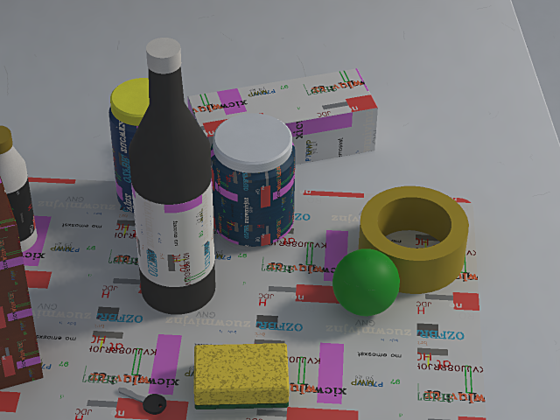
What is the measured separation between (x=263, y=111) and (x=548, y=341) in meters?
0.401

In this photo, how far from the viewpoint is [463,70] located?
1.656 meters

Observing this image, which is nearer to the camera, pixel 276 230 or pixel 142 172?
pixel 142 172

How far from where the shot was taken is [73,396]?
1.281 m

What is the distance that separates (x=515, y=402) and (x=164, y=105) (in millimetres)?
432

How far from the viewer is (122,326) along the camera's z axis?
1.346 meters

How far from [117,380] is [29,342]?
9.5cm

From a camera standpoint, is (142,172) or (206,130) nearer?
(142,172)

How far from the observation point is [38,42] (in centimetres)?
169.1

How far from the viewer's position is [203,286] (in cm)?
134.8

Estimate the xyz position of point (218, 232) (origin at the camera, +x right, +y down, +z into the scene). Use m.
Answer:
(-0.065, 0.024, 1.434)

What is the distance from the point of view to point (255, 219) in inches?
54.89

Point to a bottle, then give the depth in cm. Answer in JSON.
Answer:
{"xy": [171, 192], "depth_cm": 124.5}

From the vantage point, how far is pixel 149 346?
4.353 feet

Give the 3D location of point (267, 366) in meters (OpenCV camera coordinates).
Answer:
(-0.012, 0.146, 1.272)

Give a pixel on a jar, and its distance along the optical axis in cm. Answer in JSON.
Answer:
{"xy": [253, 179], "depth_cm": 135.8}

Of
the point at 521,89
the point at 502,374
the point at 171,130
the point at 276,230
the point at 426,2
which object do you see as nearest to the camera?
the point at 171,130

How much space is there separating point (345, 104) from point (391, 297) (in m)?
0.271

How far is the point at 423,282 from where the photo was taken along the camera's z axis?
4.494 feet
